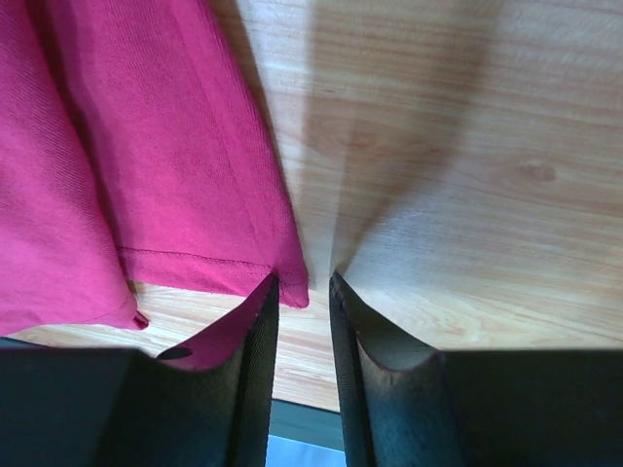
What's the depth of the point at (617, 213) in this frame, in inches? Roughly is fine. Number only.
4
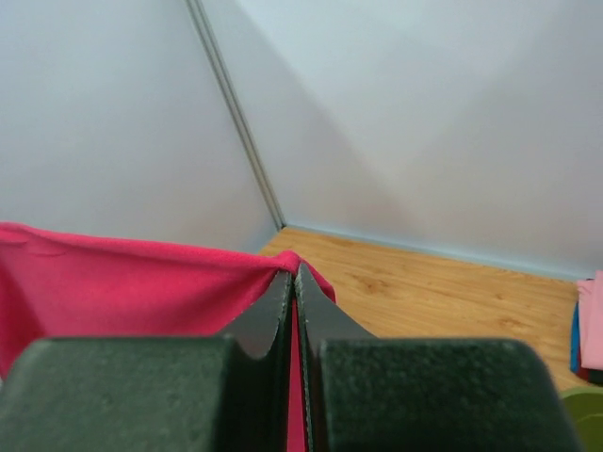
What's the depth of the point at (392, 153) in this frame, in inches? Roughly is fine. Number only.
34
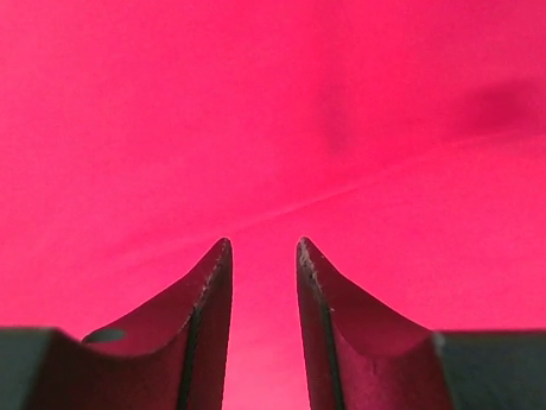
What's the depth of the point at (381, 92) in this frame, in inches? Roughly is fine. Number only.
6
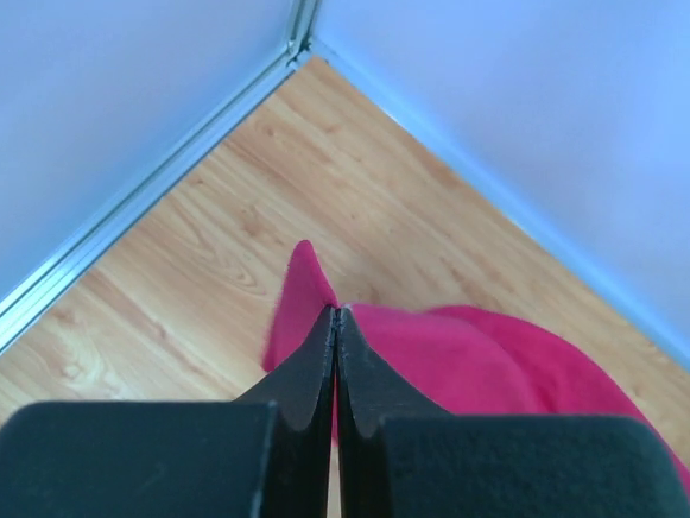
What's the depth of the point at (226, 102) in this frame, in inches? Roughly is fine. Number only.
25
